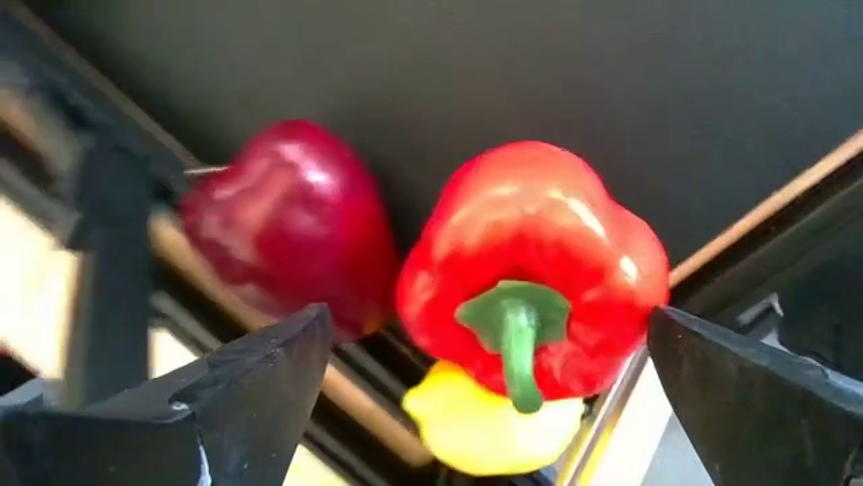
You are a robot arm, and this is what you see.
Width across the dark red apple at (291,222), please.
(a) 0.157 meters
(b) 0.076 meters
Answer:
b
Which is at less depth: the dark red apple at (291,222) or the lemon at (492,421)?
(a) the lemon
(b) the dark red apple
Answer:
b
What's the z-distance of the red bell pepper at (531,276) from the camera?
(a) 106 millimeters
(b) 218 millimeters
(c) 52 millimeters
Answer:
a
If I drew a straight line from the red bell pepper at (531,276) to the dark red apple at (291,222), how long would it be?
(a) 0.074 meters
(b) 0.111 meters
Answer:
a
